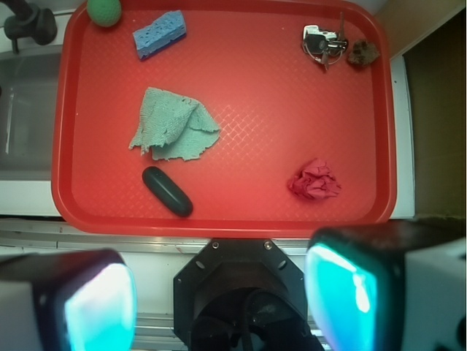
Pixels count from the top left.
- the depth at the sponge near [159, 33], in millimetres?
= 278
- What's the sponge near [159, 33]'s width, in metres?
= 0.030
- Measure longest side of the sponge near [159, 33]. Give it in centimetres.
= 6.5
